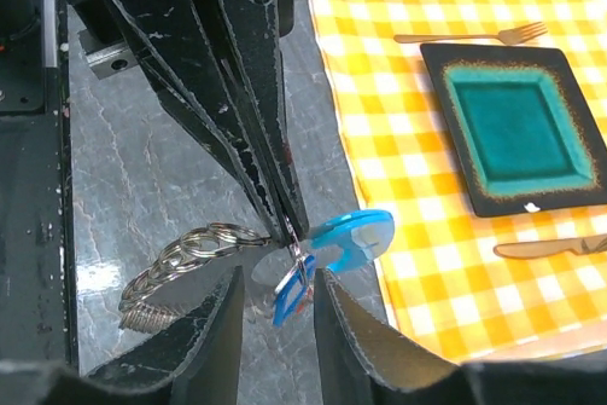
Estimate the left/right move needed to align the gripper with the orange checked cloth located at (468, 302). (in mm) 174 mm right
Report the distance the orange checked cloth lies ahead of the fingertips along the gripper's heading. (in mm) 139 mm
